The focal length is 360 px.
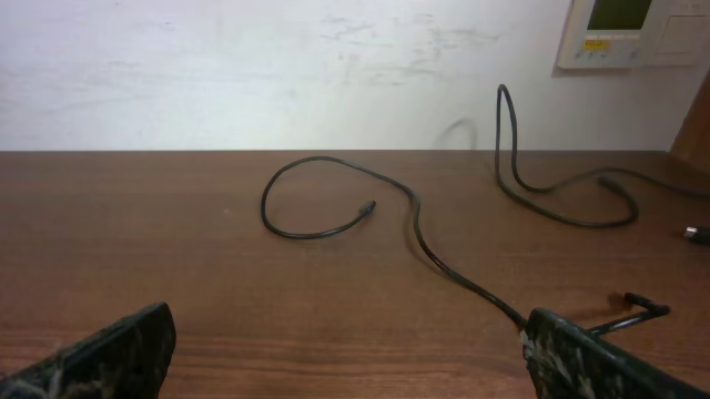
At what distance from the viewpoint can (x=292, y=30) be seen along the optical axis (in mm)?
532

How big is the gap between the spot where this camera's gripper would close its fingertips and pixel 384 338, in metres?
0.214

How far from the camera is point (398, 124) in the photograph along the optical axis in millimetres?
606

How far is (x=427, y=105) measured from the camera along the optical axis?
1.932 ft

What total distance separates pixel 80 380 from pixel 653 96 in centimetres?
77.0

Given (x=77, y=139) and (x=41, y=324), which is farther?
(x=77, y=139)

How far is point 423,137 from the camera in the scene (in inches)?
24.29

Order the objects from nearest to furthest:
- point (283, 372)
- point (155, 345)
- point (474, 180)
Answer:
point (155, 345), point (283, 372), point (474, 180)

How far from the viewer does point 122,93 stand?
0.578 m

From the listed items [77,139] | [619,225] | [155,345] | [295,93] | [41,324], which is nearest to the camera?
[155,345]

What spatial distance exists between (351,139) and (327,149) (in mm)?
44

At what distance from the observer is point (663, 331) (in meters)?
0.296

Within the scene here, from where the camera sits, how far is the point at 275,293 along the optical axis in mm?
336

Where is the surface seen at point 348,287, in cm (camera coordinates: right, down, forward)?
(-0.3, 8.5, 34.1)

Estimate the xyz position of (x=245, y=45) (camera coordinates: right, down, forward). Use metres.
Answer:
(-0.161, -0.230, 0.542)

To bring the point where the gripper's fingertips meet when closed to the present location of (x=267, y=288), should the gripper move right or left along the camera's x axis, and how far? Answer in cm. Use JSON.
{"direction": "left", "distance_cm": 7.9}

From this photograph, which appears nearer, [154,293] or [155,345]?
[155,345]

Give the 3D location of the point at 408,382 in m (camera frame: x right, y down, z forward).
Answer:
(0.041, 0.134, 0.259)

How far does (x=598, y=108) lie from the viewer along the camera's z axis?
0.589 meters

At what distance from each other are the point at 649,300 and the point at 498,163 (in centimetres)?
29.2

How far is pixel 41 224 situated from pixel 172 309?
0.841 ft

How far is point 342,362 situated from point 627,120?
0.626 m

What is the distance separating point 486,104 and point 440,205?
226mm

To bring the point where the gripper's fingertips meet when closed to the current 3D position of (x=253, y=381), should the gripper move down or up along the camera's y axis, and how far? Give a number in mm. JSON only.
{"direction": "down", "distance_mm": 99}

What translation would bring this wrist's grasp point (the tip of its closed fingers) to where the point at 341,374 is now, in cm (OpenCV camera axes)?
(-0.8, 9.5, 17.0)

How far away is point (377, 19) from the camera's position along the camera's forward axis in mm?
524

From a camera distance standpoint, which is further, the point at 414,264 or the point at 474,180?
the point at 474,180
